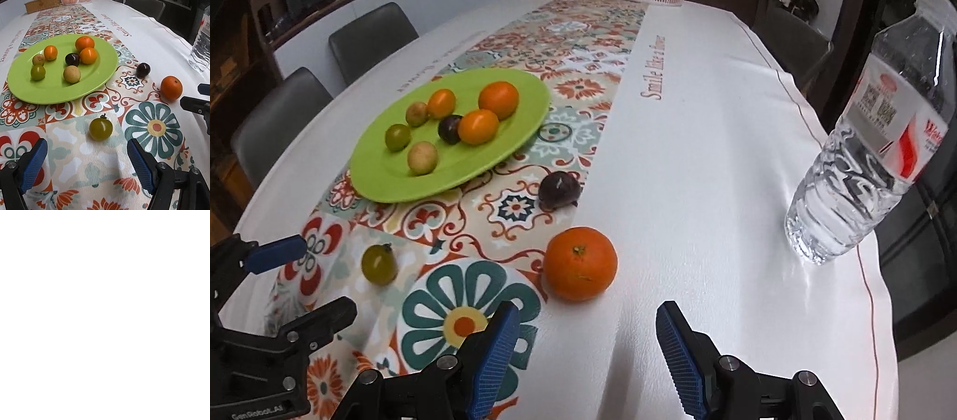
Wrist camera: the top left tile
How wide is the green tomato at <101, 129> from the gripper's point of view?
approx. 1 in
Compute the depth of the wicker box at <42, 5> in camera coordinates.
approx. 26 in
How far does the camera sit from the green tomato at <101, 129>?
approx. 5 in
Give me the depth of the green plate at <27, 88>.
approx. 8 in
